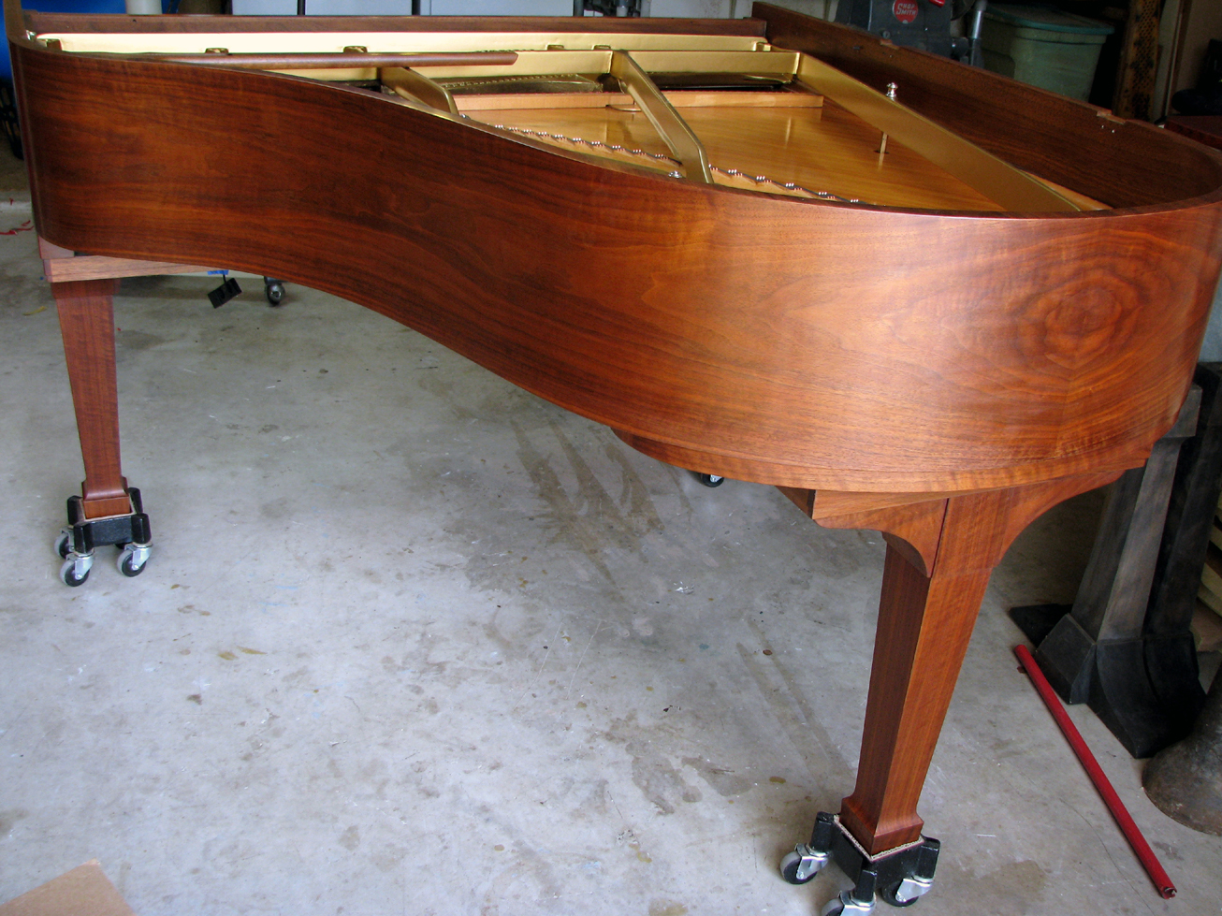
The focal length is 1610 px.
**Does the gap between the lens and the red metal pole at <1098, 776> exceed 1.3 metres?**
yes

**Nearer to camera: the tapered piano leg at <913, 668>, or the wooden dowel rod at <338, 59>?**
the tapered piano leg

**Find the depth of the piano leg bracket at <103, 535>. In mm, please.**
3291 millimetres

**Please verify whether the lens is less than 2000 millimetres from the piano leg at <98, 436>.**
no

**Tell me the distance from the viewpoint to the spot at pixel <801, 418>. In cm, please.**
214.3 centimetres

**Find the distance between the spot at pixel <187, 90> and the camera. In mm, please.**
2618 millimetres

